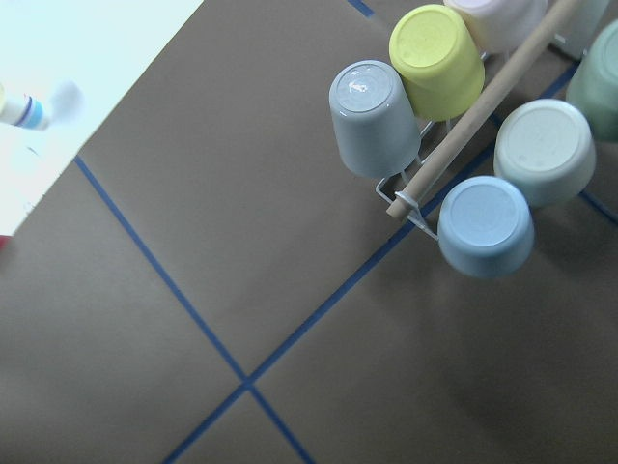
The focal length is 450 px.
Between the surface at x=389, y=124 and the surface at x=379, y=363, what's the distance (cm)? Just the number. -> 25.9
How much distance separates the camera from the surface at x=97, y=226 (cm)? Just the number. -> 61.5
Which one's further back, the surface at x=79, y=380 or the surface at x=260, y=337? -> surface at x=79, y=380
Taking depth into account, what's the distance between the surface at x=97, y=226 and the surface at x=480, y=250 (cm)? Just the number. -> 51.2
